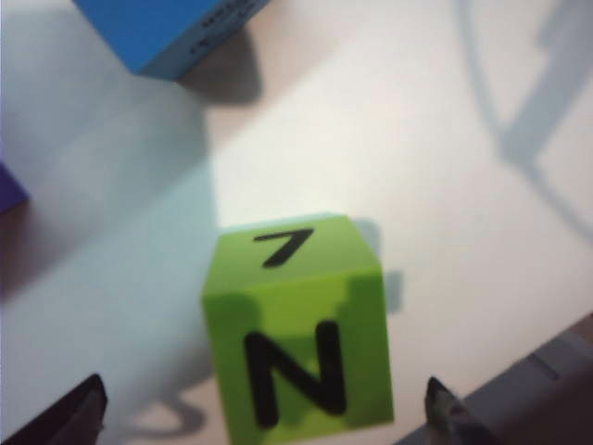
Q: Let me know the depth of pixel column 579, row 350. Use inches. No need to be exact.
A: Roughly 8 inches.
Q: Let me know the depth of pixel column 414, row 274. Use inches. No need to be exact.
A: Roughly 7 inches.
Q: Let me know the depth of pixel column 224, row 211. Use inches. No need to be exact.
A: Roughly 6 inches.
